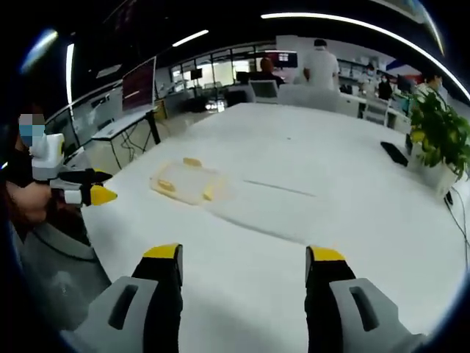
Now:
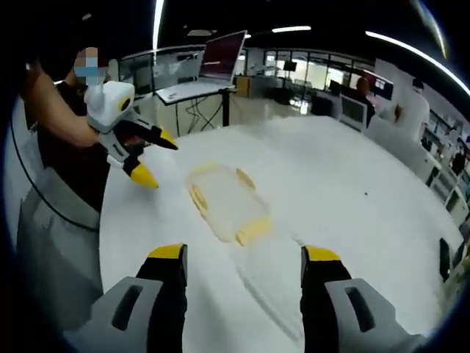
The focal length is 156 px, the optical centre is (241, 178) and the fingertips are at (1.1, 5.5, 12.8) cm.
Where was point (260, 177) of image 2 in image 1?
[203, 159]
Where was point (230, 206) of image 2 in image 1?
[190, 183]
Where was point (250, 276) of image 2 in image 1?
[227, 215]
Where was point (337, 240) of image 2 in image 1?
[284, 174]
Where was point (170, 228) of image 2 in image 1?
[153, 219]
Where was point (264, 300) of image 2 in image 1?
[246, 223]
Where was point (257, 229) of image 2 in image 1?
[216, 187]
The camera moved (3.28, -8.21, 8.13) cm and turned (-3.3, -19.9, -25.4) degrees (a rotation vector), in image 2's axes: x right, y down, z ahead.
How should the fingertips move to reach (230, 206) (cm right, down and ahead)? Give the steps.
In image 1: (190, 183)
Lens distortion: small
Without the rotation = (190, 183) rotated by (3.3, 19.9, 25.4) degrees = (249, 164)
Disparity in y = 164 − 206 = -42 px
Pixels from centre = 164 − 178 = -14 px
Depth = (focal length × move down − pixels from centre × move ahead) / disparity = (156 × (-8.21) − (-14) × 8.13) / (-42) = (-1280.76 − (-113.82)) / (-42) = -1166.94 / (-42) = 27.8 cm
Right of the camera = (x − centre x) × depth / focal length = (230 − 241) × 27.8 / 156 = -2.0 cm
Down from the camera = (y − centre y) × depth / focal length = (206 − 178) × 27.8 / 156 = 5.0 cm
From the fingertips = (right, down, depth) − fingertips = (-2.0, 5.0, 27.8) − (1.1, 5.5, 12.8) = (-3.1, -0.5, 15.0) cm
Between the fingers? no
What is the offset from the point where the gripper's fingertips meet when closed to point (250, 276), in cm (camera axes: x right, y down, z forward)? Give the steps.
In image 1: (227, 215)
Lens distortion: too large to triangulate
Depth ≈ 18.1 cm
Right of the camera ≈ 1.2 cm
Down from the camera ≈ 13.2 cm
From the fingertips = (right, down, depth) − fingertips = (1.2, 13.2, 18.1) − (1.1, 5.5, 12.8) = (0.1, 7.7, 5.3) cm
Between the fingers? no
